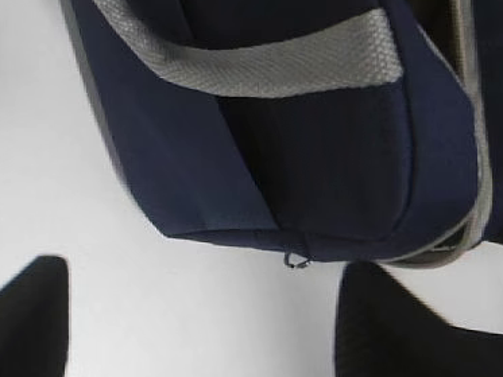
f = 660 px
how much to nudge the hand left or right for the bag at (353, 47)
right by 3.5 cm
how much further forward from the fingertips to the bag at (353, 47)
about 5.7 cm
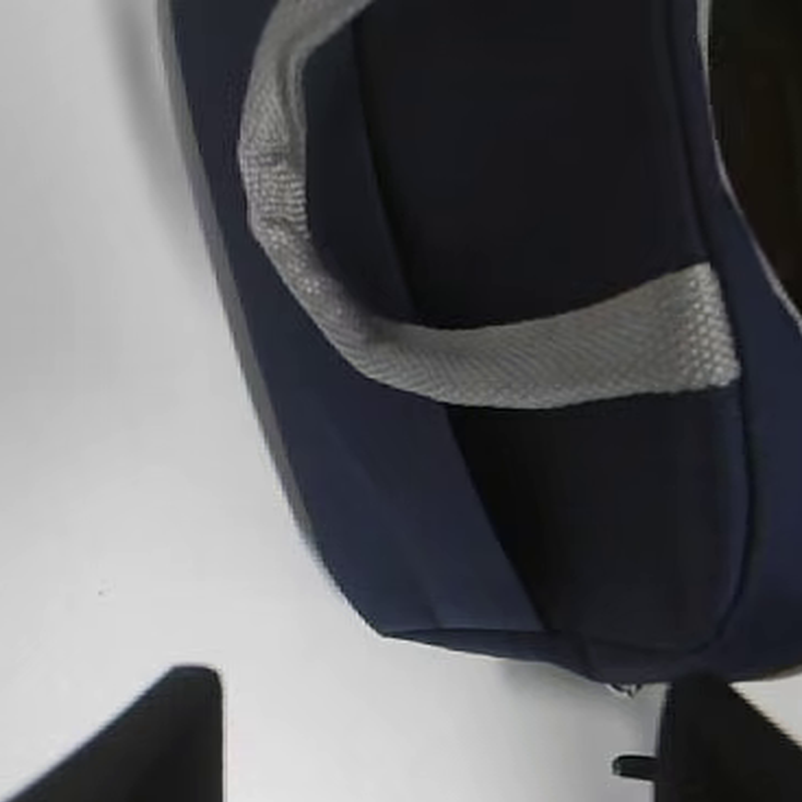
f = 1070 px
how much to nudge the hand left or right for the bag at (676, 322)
right by 3.4 cm
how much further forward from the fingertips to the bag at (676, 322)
about 5.9 cm
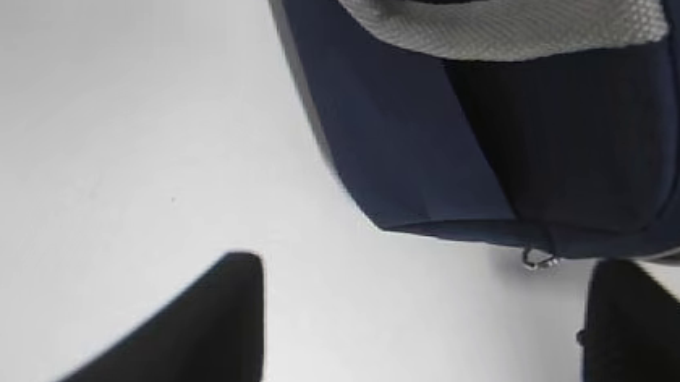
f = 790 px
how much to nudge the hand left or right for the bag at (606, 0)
right by 3.5 cm
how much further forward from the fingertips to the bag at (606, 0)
about 5.8 cm
